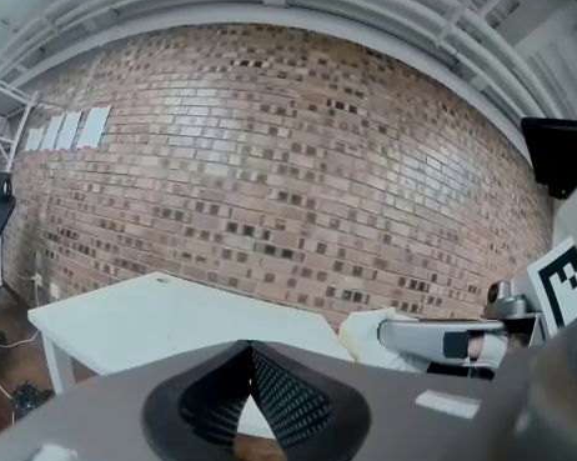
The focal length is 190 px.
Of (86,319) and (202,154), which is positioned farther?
(202,154)

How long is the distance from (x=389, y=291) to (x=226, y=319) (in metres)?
0.78

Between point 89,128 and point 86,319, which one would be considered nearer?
point 86,319

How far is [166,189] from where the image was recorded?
771 mm

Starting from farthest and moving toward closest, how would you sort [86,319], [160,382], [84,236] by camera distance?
[84,236], [86,319], [160,382]

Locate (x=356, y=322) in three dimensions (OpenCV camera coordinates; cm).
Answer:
(6.7, 8.6, 16.7)

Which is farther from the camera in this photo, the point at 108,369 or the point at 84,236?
the point at 84,236

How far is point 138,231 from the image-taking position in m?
0.74

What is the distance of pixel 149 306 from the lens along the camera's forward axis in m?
0.42

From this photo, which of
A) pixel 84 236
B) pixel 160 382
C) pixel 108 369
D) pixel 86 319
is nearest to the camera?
pixel 160 382

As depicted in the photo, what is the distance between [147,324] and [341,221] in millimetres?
823

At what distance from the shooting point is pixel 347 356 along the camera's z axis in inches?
18.94

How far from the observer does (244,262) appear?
802 mm

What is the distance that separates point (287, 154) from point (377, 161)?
447mm

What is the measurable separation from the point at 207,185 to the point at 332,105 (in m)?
0.75

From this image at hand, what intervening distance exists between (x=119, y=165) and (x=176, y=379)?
117.4 cm

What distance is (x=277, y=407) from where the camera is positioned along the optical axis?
7.0cm

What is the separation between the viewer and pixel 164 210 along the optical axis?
2.507 feet

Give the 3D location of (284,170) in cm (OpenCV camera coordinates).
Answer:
(-1.5, -27.1, 84.6)

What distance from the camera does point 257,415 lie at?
0.714 feet

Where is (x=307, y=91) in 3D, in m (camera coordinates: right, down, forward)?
(0.128, -0.718, 0.890)

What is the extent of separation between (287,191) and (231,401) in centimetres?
81.5

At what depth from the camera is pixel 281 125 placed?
858 millimetres
